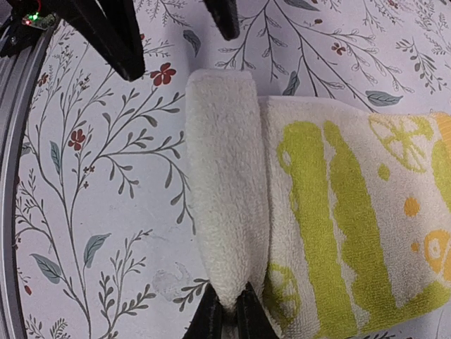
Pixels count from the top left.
(1) Along the hand's own axes, what displacement gets it to the towel seen at (x=340, y=188) (millimeters)?
Solution: right: 57, up: 29, forward: 36
